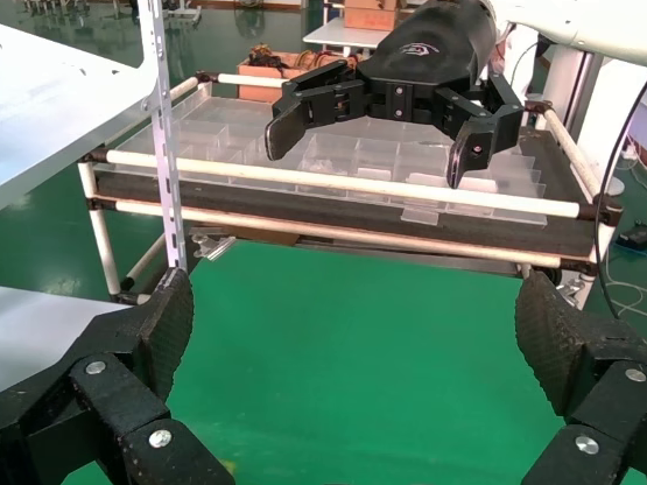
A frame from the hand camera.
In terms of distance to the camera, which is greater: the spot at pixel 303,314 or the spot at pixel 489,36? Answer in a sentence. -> My answer is the spot at pixel 303,314.
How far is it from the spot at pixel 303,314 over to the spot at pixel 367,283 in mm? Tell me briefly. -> About 126 millimeters.
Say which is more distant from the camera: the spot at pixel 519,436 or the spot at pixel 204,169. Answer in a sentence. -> The spot at pixel 204,169 is further.
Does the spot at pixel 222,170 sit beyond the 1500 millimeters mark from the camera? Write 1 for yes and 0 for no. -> 0
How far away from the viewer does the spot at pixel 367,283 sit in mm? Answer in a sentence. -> It's 795 millimeters away.
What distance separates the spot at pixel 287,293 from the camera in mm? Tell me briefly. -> Maybe 761 millimeters.
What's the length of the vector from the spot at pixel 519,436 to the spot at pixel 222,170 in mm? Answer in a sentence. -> My estimate is 752 millimeters.
